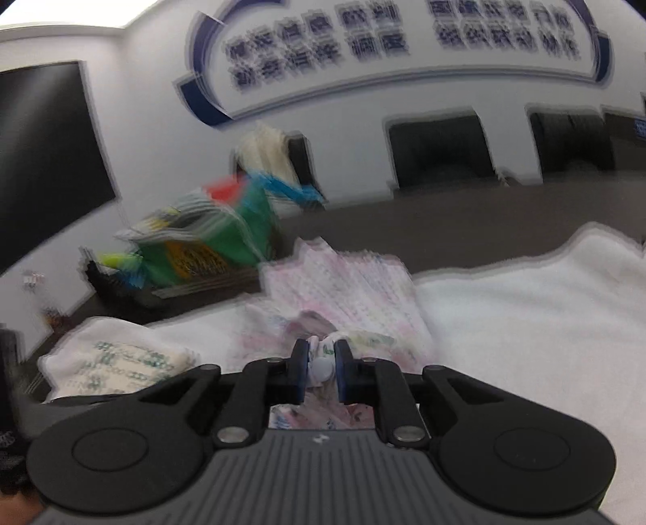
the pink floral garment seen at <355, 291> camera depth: 32 centimeters
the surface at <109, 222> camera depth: 193 centimeters
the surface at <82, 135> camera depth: 161 centimeters
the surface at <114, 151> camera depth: 195 centimeters
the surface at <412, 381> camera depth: 9 centimeters
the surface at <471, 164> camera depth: 116 centimeters
